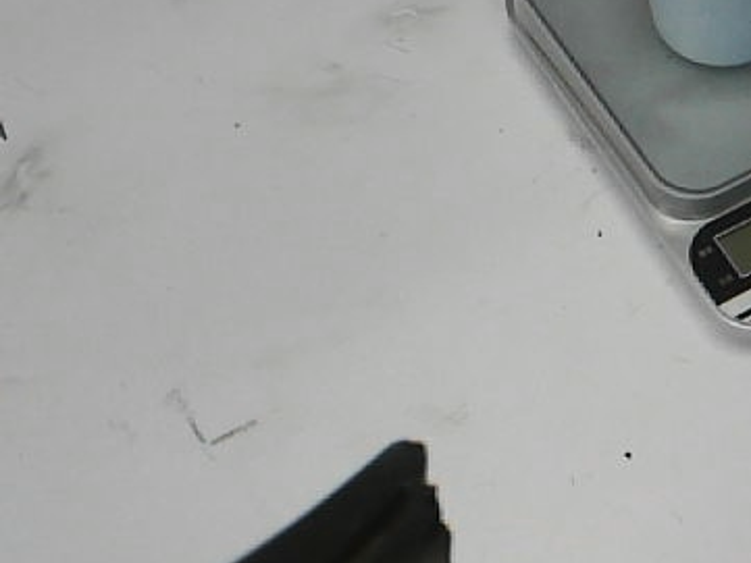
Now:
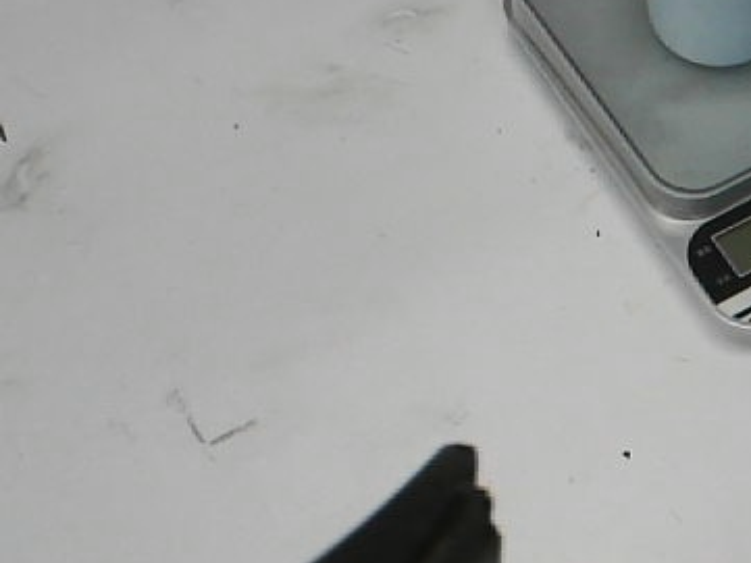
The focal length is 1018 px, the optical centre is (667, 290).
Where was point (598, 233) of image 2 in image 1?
[600, 234]
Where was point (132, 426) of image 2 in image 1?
[132, 426]
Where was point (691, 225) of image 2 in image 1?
[694, 225]
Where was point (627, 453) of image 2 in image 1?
[628, 455]
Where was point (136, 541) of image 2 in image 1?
[136, 541]
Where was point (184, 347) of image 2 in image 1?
[184, 347]
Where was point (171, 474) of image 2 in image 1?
[171, 474]
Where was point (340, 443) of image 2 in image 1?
[340, 443]
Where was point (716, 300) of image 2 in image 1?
[718, 300]
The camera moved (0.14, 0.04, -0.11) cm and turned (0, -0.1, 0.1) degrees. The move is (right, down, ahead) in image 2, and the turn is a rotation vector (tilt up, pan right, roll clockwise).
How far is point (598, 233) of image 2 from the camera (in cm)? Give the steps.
Same point in image 1: (600, 234)
Lens distortion: small
Without the rotation = (600, 234) rotated by (0, 0.1, -0.1) degrees = (602, 234)
Parallax in x = 602 − 598 = 4 px, too small to triangulate
Estimated depth ≈ 42.1 cm
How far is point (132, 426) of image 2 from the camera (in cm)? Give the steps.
Same point in image 1: (132, 426)
Lens distortion: small
Without the rotation = (132, 426) rotated by (0, 0.1, -0.1) degrees = (135, 427)
Parallax in x = 135 − 132 = 3 px, too small to triangulate
Estimated depth ≈ 37.3 cm
